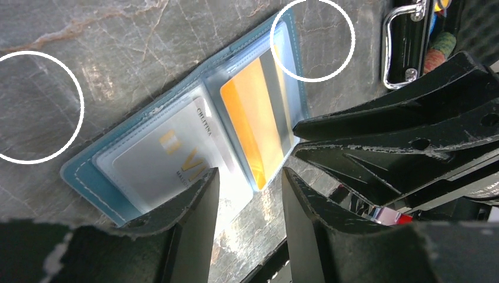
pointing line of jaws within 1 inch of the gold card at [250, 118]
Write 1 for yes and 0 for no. 1
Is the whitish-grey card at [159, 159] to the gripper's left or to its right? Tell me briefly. My answer: left.
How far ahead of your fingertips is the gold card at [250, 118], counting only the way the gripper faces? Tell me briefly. Looks like 1.2 inches.
